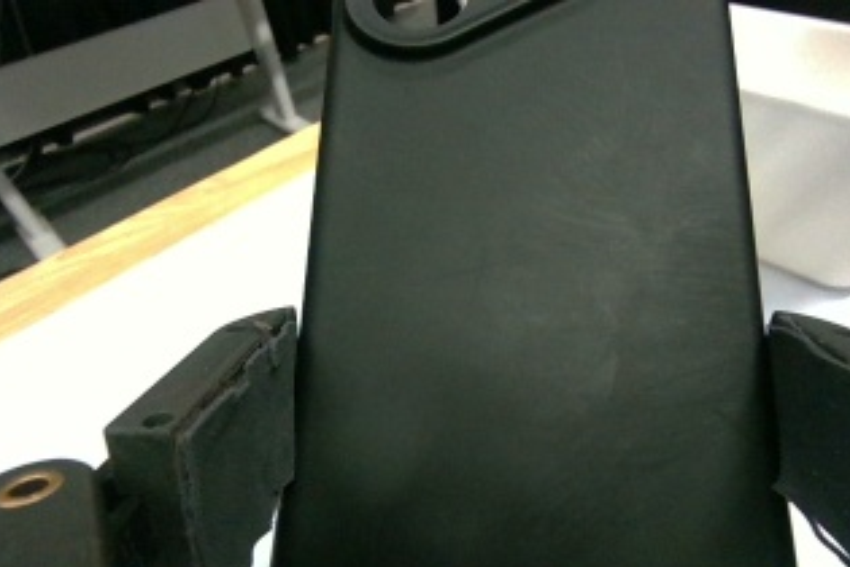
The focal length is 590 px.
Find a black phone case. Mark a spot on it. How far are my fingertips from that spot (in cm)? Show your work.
Where the fingertips would meet: at (528, 358), depth ≈ 11.2 cm
Black phone case: at (532, 503), depth ≈ 8.0 cm
Forward = object depth - fingertip depth = 8.0 - 11.2 = -3.2 cm
Right of the fingertips ≈ -0.2 cm
Down from the fingertips ≈ 1.8 cm
Straight-line distance = √(forward² + right² + down²) = √((-3.2)² + (-0.2)² + 1.8²) = 3.7 cm
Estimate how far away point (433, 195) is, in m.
0.090
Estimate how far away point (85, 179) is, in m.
1.700
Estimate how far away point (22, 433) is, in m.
0.276
